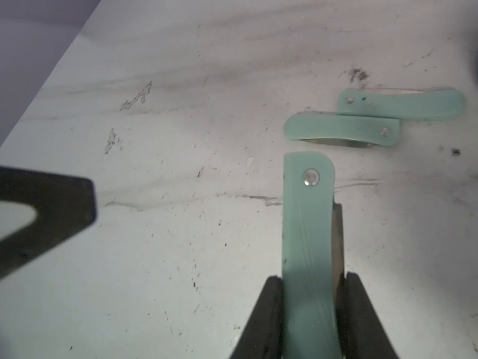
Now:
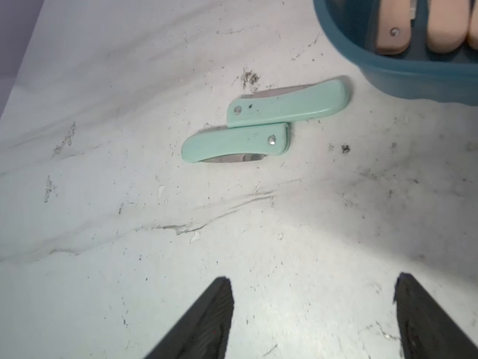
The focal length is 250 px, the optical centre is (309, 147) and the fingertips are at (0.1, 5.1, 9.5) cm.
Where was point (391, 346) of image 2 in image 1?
out of view
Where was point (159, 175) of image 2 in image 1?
[249, 146]
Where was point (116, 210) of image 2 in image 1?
[194, 173]
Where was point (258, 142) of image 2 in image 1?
[370, 132]
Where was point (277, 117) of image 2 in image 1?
[392, 112]
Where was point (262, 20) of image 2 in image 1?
[374, 26]
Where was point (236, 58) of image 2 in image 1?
[345, 54]
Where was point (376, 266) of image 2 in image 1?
out of view
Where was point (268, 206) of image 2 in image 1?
[371, 192]
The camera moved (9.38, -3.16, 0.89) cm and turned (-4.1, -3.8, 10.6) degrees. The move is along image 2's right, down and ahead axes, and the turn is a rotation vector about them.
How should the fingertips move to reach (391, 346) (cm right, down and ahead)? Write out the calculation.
In image 1: out of view, so can't triangulate
Estimated depth ≈ 13.9 cm
Right of the camera ≈ 4.5 cm
Down from the camera ≈ 10.3 cm
Offset = (right, down, depth) − fingertips = (4.5, 10.3, 13.9) − (0.1, 5.1, 9.5) = (4.4, 5.2, 4.4) cm
Between the fingers? no
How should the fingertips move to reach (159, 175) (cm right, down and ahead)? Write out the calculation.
In image 1: (249, 146)
Lens distortion: small
Corrected for the turn = (249, 146) rotated by (4.1, 3.8, -10.6) degrees = (265, 138)
Parallax in x = 265 − 159 = 106 px
Pixels from centre = 265 − 309 = -44 px
Depth = (focal length × move right − pixels from centre × move ahead) ÷ parallax = (250 × 9.38 − (-44) × 0.89) ÷ 106 = (2345 − (-39.16)) ÷ 106 = 2384.16 ÷ 106 = 22.5 cm
Right of the camera ≈ -13.5 cm
Down from the camera ≈ 2.3 cm
Offset = (right, down, depth) − fingertips = (-13.5, 2.3, 22.5) − (0.1, 5.1, 9.5) = (-13.6, -2.8, 13.0) cm
Between the fingers? no
